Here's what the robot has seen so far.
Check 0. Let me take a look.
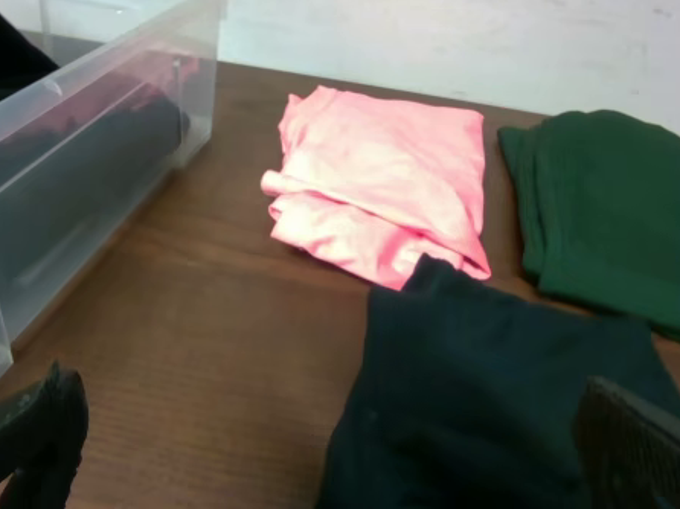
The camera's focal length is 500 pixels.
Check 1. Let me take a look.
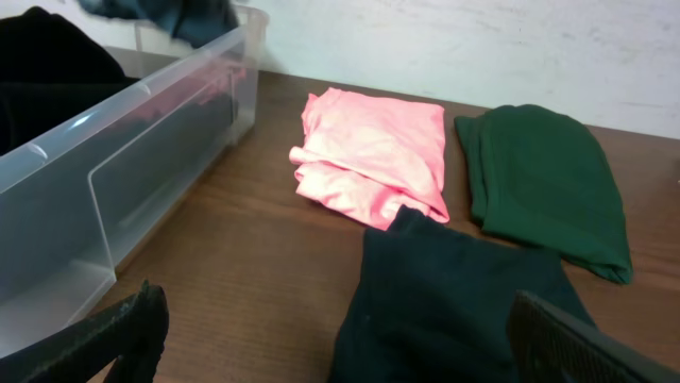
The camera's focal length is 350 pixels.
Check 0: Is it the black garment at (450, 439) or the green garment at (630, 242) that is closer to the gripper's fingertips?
The black garment
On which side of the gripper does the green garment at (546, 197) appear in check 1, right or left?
Right
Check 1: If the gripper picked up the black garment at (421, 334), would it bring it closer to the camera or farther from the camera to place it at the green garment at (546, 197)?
Farther
